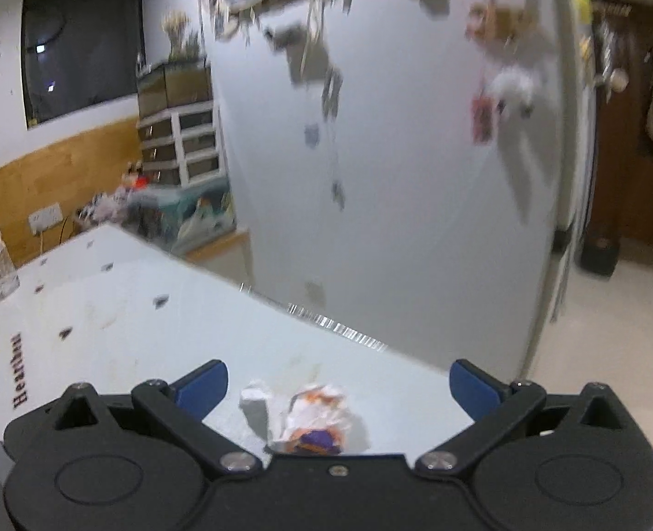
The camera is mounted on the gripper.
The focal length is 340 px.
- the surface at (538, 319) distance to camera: 0.741 metres.
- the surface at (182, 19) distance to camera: 0.994 metres.
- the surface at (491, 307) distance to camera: 0.792 metres.
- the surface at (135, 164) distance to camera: 1.466 metres.
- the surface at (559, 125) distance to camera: 0.521 metres.
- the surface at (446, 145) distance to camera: 0.705 metres.
